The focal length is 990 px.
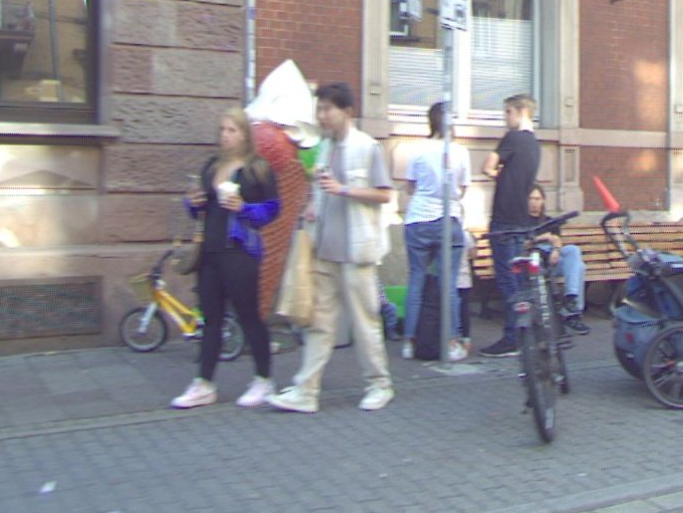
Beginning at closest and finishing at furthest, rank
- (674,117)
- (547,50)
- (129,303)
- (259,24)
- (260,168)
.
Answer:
(260,168)
(129,303)
(259,24)
(547,50)
(674,117)

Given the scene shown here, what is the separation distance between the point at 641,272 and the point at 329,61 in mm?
3417

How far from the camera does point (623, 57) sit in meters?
9.54

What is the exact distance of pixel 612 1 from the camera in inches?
370

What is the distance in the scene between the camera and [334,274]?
5790 mm

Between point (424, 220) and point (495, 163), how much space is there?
2.25ft

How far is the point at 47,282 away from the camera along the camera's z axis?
7.24 metres

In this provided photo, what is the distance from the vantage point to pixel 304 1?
8.01m

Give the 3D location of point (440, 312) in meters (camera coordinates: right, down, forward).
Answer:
(0.70, 0.37, 6.87)

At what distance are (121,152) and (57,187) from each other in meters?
0.51

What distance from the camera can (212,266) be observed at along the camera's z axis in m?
5.78

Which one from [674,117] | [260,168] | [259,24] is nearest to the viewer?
[260,168]

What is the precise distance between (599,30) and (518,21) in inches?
31.9

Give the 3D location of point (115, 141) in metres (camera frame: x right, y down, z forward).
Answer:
(-1.64, -0.82, 7.35)

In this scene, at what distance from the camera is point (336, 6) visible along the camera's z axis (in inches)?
321

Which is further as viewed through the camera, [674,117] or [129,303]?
[674,117]

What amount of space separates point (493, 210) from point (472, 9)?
274cm

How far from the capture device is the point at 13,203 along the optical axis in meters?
7.13

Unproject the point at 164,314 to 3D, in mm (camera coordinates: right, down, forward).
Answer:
(-1269, 393, 7431)

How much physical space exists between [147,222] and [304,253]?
7.07ft

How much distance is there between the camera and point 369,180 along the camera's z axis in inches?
221

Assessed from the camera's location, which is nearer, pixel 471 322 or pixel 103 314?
pixel 103 314

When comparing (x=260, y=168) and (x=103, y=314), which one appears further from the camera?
(x=103, y=314)
